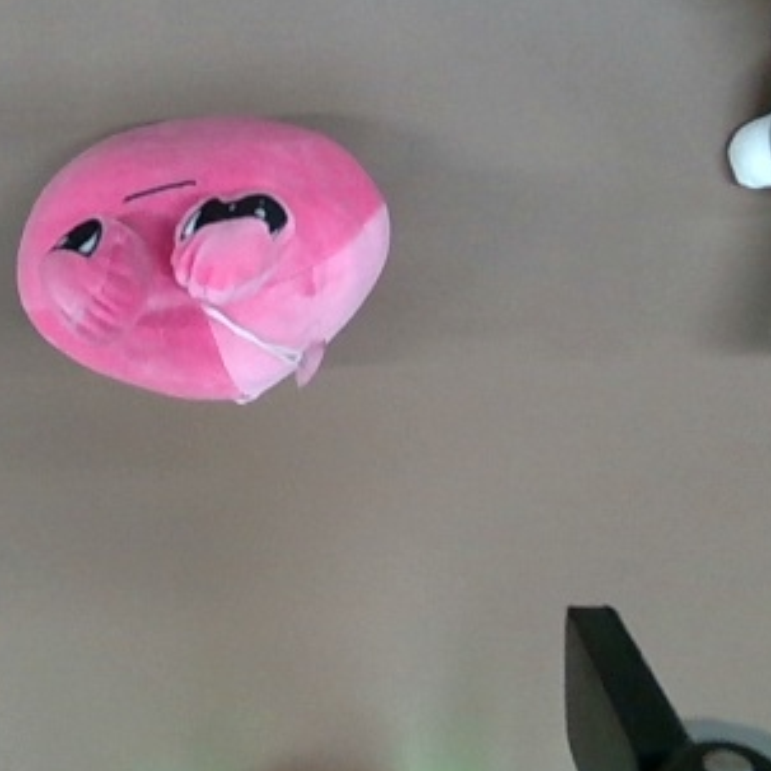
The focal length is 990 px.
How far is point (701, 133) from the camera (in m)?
0.57
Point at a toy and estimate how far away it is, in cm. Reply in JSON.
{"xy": [197, 253], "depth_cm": 39.6}
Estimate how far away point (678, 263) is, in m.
0.59
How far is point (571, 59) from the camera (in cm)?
55.9
